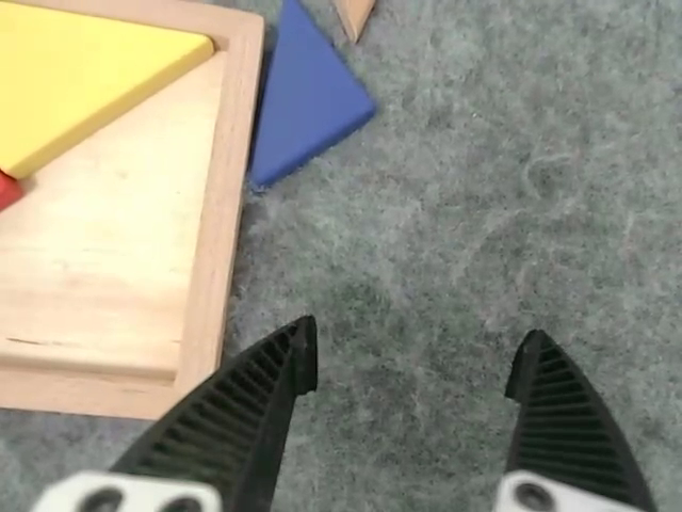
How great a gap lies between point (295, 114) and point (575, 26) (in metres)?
0.109

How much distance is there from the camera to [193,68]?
0.151 metres

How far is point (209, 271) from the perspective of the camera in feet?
0.455

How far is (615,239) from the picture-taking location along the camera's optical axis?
164mm

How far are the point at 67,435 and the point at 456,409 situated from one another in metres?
0.114

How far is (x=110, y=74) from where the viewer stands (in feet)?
0.466

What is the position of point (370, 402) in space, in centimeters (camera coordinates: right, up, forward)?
(1.1, -4.6, 14.7)

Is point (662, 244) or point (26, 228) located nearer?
point (26, 228)

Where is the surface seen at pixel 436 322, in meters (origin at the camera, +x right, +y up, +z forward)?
(0.032, -0.023, 0.153)

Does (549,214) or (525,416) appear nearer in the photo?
(525,416)

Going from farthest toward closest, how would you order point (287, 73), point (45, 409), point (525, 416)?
point (287, 73), point (45, 409), point (525, 416)

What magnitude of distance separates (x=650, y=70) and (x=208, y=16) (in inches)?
6.11

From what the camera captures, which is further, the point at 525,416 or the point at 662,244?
the point at 662,244

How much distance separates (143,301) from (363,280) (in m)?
0.066

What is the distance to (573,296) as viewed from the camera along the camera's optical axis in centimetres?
16.1

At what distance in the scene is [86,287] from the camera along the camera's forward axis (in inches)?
5.52

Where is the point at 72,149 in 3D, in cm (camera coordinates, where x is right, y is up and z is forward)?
(-7.8, 3.0, 14.4)

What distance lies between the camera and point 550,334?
158 mm

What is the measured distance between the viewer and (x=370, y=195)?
0.156 m

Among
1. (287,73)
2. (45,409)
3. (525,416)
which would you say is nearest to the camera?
(525,416)

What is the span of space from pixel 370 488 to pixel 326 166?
9.9 centimetres

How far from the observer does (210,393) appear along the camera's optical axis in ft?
0.315
